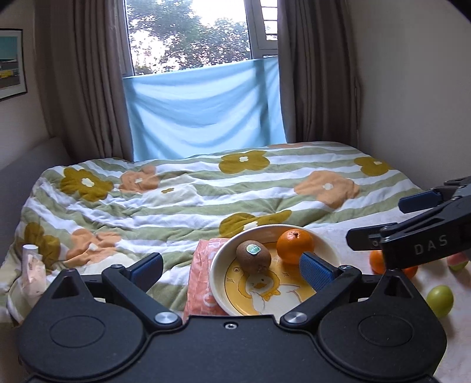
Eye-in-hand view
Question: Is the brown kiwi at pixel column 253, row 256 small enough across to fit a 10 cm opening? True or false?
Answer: true

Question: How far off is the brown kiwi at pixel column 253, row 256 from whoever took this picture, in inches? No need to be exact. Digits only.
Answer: 13

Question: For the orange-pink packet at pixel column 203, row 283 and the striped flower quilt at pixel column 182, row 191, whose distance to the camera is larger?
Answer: striped flower quilt

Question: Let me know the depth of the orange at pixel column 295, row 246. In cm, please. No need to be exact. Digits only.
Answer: 32

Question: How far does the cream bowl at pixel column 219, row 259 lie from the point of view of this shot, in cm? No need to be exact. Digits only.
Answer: 34

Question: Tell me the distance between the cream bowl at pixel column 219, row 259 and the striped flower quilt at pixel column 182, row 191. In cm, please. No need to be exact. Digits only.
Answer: 68

